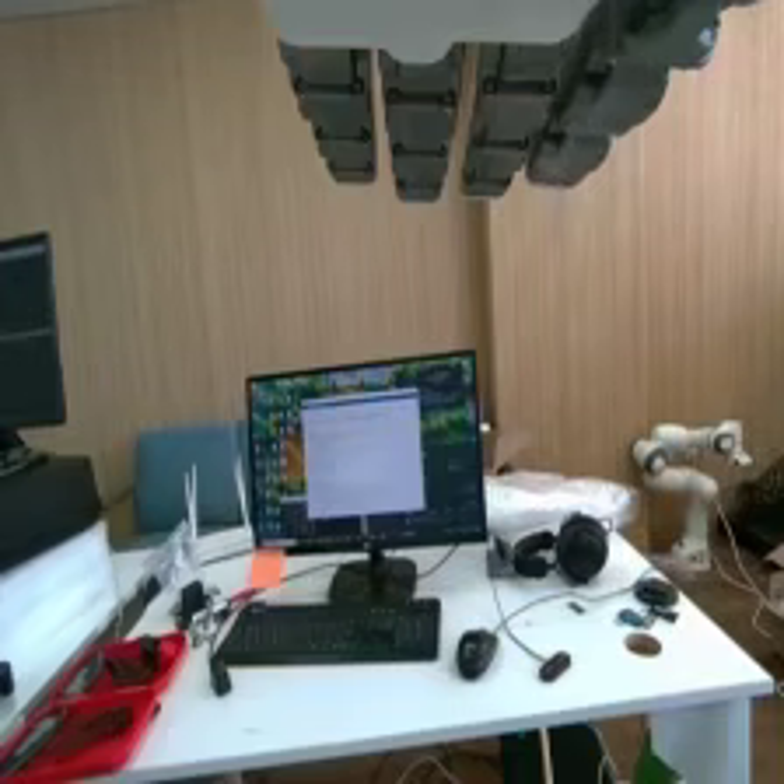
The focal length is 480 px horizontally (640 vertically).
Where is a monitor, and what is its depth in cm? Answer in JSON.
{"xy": [365, 453], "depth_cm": 111.5}
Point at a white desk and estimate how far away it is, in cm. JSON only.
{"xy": [351, 719], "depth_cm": 78.1}
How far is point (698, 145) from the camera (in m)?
2.704
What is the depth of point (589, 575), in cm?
104.5
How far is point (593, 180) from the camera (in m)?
2.641
